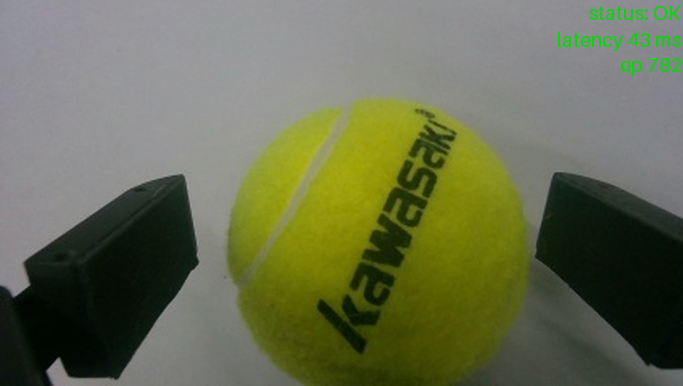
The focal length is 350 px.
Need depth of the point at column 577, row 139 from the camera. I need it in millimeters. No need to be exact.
114 mm
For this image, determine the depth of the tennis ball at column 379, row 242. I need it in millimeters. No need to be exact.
56 mm
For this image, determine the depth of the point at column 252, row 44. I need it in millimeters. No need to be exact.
160 mm
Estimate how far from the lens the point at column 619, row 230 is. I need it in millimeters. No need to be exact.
67 mm
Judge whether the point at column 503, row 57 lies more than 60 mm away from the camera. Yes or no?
yes
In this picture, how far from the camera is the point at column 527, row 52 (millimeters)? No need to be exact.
128 mm
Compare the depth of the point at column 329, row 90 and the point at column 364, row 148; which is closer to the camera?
the point at column 364, row 148
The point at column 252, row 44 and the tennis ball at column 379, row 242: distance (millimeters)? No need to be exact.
137 mm
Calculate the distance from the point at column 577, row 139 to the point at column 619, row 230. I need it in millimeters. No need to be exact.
58 mm
